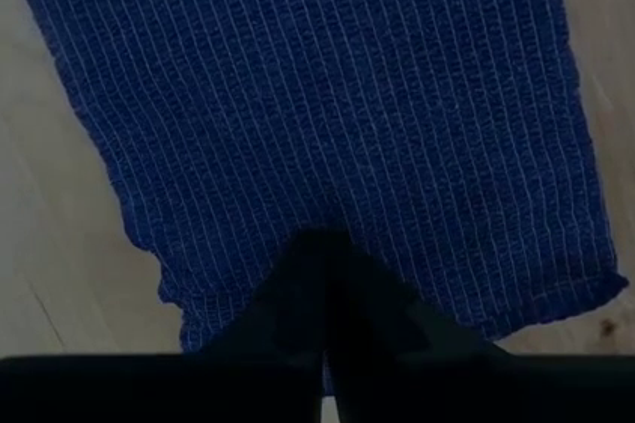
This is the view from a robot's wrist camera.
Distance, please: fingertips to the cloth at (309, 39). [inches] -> 1.8 in.
